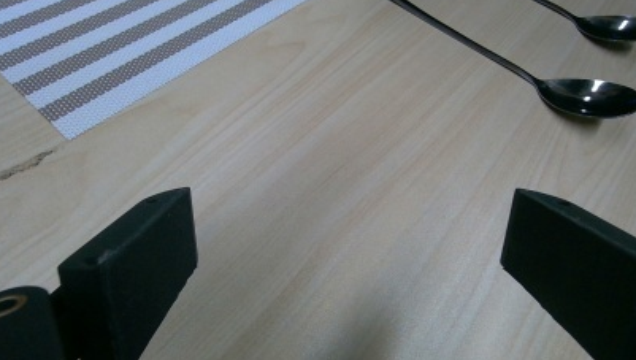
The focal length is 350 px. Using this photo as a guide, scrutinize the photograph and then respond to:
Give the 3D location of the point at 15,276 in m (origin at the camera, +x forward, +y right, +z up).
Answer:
(0.129, -0.114, -0.036)

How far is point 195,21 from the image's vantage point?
21.0cm

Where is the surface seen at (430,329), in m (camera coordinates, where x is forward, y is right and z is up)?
(0.137, 0.045, -0.059)

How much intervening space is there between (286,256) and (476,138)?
0.123 m

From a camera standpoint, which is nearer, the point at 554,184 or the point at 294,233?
the point at 294,233

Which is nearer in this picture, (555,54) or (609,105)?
(609,105)

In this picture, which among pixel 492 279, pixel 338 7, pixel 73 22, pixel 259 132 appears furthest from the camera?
pixel 338 7

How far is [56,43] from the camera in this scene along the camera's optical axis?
0.188 metres

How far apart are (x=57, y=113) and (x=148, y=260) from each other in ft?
0.460

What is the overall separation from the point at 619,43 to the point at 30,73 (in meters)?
0.381

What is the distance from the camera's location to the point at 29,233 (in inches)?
5.38

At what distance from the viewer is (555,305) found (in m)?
0.072

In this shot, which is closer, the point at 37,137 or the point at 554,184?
the point at 37,137

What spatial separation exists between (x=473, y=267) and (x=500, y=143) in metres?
0.078

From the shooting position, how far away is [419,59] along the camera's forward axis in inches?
8.55

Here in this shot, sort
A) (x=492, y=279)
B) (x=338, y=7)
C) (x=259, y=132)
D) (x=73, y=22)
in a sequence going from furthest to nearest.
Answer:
(x=338, y=7)
(x=73, y=22)
(x=259, y=132)
(x=492, y=279)

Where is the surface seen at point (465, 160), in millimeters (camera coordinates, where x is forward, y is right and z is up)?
(181, 78, 10)

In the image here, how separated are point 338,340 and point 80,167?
13.5 cm

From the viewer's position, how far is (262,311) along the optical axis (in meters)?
0.133

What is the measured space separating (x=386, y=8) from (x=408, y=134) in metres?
0.110

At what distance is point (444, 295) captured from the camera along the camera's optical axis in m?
0.144

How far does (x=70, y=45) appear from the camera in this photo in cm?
18.9

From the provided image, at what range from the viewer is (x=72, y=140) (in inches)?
6.28
